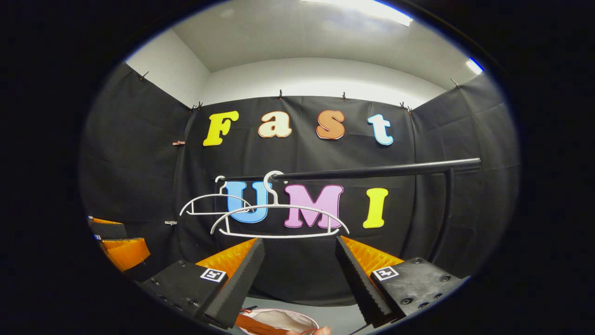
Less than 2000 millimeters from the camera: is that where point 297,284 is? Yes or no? yes
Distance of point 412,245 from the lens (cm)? approximately 74.4 centimeters
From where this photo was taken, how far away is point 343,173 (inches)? approximately 10.1 inches
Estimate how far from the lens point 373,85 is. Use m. approximately 1.284 meters
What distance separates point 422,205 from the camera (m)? approximately 0.807 meters
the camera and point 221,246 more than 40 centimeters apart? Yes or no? yes
